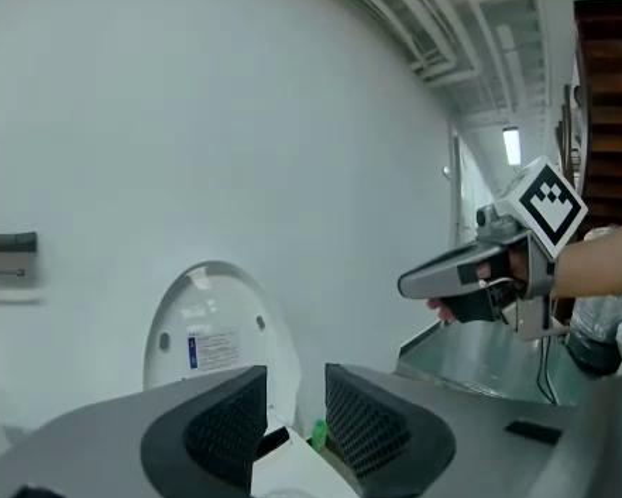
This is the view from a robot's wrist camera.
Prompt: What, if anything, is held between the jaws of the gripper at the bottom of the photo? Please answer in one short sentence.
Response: The gripper's jaws are open and are not holding anything.

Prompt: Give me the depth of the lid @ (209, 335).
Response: The lid @ (209, 335) sits about 491mm away.

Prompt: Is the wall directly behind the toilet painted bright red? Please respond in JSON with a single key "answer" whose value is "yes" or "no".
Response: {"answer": "no"}

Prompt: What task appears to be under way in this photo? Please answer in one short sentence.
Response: A person appears to be using hand-held grippers to carry out a task at a toilet, though the exact task is not clear.

